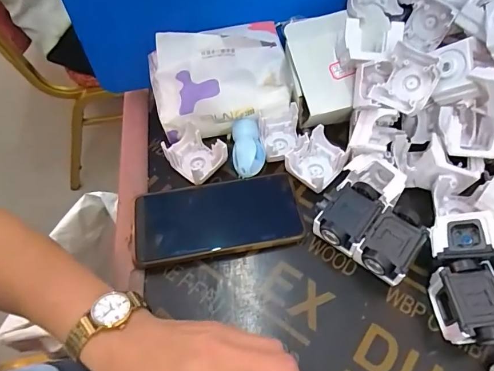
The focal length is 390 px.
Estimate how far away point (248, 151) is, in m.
0.410
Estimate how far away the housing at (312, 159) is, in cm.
40.1
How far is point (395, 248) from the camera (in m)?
0.326
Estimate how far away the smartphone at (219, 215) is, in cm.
38.5
